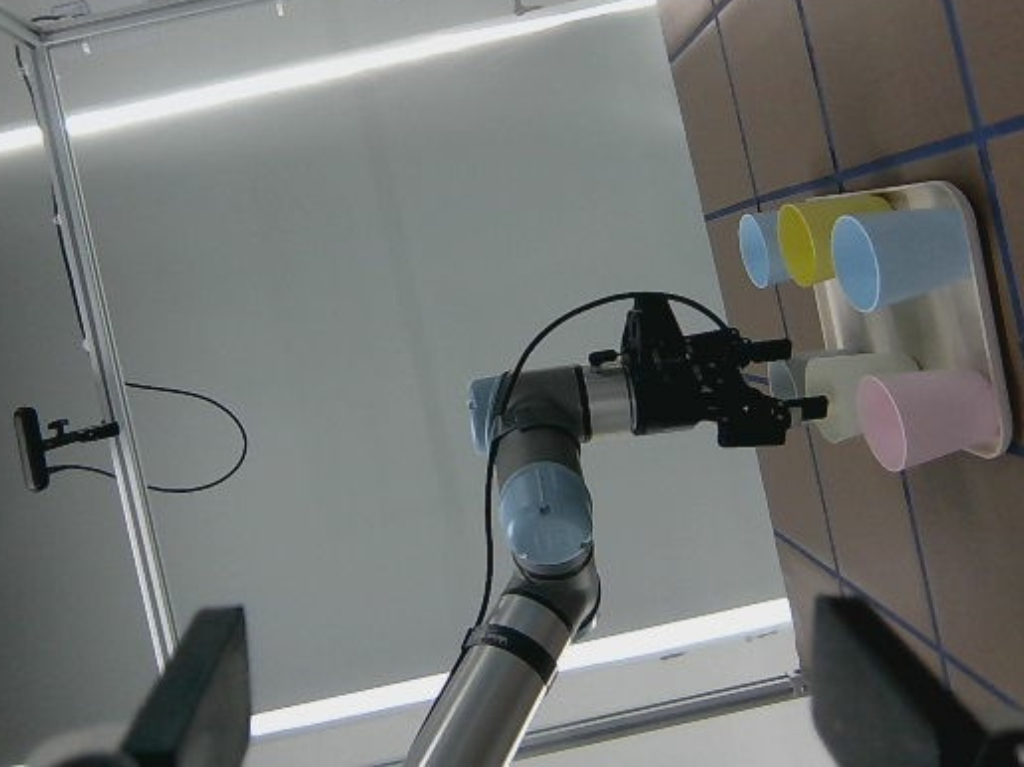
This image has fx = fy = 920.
**With the gripper opened to 0.1 metres, will the pink cup near (919, 418) fit between the fingers? (Y/N)**
Y

**Planning a pinch grasp on the blue cup near (901, 255): how wide is it?**
Approximately 0.066 metres

